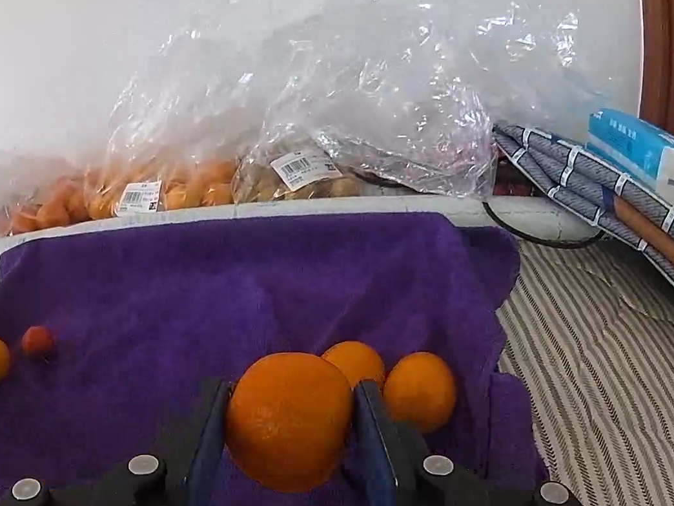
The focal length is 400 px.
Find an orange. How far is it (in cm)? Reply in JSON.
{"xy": [288, 419], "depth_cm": 10.1}
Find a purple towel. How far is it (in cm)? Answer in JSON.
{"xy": [155, 311], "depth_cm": 24.8}
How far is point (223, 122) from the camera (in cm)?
36.5
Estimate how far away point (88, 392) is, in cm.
20.2
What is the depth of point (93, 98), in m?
0.381
